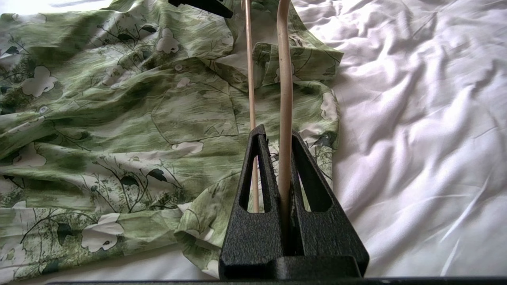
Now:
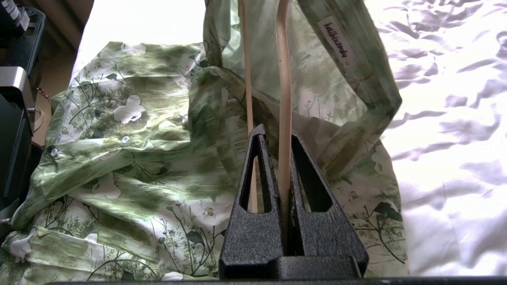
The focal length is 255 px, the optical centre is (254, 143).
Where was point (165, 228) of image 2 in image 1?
[97, 179]
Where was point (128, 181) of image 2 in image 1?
[49, 147]
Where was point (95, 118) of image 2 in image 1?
[1, 95]
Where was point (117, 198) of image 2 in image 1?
[43, 165]
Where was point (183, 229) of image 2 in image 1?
[116, 177]
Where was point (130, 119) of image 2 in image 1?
[43, 91]
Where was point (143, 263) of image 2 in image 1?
[78, 213]
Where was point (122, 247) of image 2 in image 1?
[54, 205]
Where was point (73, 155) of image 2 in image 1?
out of view
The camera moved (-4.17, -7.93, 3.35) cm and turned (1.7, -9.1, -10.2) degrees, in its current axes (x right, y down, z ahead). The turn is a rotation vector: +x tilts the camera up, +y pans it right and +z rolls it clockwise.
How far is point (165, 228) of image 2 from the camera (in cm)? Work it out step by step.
In image 1: (97, 179)
Lens distortion: small
With the camera's turn undone = (97, 179) rotated by (-1.7, 9.1, 10.2) degrees = (144, 161)
Disparity in y = 161 − 228 = -67 px
Pixels from centre = 161 − 143 = 18 px
Depth = (focal length × move down − pixels from centre × move ahead) / disparity = (255 × (-7.93) − 18 × 3.35) / (-67) = (-2022.15 − 60.3) / (-67) = -2082.45 / (-67) = 31.1 cm
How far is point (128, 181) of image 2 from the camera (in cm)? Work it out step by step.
In image 1: (49, 147)
Lens distortion: small
With the camera's turn undone = (49, 147) rotated by (-1.7, 9.1, 10.2) degrees = (110, 124)
Disparity in y = 124 − 181 = -57 px
Pixels from centre = 124 − 143 = -19 px
Depth = (focal length × move down − pixels from centre × move ahead) / disparity = (255 × (-7.93) − (-19) × 3.35) / (-57) = (-2022.15 − (-63.65)) / (-57) = -1958.5 / (-57) = 34.4 cm
